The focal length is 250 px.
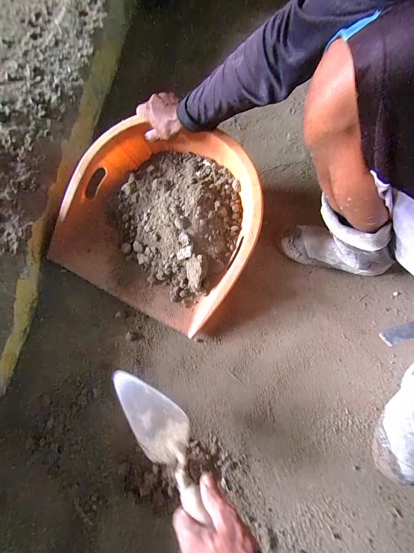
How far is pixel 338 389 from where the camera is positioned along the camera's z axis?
1.692 ft

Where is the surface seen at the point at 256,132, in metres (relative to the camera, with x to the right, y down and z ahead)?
(0.151, -0.438, 0.774)

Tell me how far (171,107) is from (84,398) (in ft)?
2.00

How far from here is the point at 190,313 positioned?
55.3cm

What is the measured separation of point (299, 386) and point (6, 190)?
72.9cm

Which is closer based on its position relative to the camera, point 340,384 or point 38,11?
point 340,384

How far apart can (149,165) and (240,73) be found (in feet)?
1.00

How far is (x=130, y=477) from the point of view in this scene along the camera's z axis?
44.8 cm

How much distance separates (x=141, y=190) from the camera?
1.991ft

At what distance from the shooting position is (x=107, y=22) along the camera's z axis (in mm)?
721

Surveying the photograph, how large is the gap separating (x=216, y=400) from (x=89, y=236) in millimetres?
452

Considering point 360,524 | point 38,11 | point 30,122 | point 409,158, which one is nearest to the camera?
point 409,158

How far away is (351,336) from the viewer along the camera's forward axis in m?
0.56

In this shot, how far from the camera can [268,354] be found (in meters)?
0.54

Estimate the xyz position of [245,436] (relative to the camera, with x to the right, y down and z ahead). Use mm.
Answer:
(74, 305, 485)

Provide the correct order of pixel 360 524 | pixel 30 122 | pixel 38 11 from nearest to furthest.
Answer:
pixel 360 524 < pixel 30 122 < pixel 38 11

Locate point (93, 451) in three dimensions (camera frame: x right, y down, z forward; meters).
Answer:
(-0.206, 0.318, 0.463)

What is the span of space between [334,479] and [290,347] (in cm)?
23.9

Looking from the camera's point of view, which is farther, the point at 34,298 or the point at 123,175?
the point at 123,175

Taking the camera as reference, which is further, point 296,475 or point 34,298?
point 34,298

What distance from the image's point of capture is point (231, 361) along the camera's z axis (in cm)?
53.4

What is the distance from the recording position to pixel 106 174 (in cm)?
60.4
